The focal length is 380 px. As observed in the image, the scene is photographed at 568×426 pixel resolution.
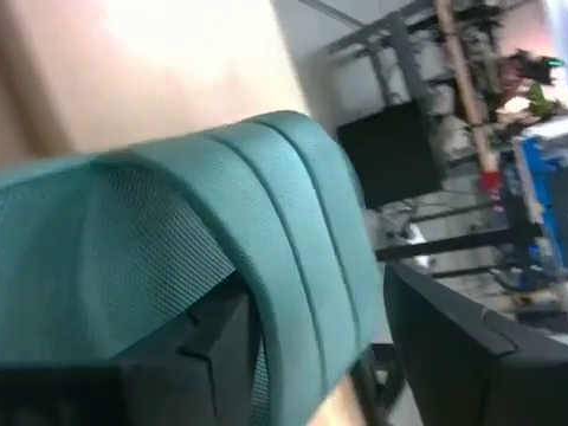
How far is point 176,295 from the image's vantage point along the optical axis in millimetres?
103

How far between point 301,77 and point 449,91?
4.412 ft

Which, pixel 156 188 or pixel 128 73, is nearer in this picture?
pixel 156 188

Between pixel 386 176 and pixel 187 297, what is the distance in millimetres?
2457

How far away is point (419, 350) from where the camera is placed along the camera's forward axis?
3.41 inches

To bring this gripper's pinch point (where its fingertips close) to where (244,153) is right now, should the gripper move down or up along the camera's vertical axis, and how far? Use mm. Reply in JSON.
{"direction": "up", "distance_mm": 32}

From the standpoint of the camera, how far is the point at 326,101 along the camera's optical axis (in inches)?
99.74

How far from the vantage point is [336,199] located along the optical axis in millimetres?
112

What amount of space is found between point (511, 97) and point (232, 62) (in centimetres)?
318.5

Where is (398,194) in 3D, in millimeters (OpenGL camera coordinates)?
(724, 117, -2425)

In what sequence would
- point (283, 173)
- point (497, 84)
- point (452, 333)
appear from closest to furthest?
1. point (452, 333)
2. point (283, 173)
3. point (497, 84)

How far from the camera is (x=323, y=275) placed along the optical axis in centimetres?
10.2

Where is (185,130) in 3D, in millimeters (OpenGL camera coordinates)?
(-48, 40, -190)

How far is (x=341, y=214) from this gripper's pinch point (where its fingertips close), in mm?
17

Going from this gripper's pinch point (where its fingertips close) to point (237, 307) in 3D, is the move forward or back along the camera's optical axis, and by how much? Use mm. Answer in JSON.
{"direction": "back", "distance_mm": 33}

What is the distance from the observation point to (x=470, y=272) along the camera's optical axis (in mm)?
2879

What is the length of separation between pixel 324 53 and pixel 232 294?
284.7cm

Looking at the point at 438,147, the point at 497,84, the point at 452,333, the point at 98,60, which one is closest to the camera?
the point at 452,333

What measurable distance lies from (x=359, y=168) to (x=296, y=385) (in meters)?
2.514

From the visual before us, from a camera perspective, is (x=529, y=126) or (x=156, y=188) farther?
(x=529, y=126)

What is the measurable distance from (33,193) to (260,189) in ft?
0.173

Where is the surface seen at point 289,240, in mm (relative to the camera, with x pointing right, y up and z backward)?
(1, -7, -96)

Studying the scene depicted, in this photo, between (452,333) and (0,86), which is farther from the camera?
(0,86)

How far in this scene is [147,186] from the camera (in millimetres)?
100

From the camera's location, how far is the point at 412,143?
2.334 metres

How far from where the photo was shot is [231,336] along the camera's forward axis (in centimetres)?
6.9

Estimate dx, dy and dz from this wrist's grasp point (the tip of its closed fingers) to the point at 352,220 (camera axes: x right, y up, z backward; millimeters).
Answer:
(6, 15, -6)
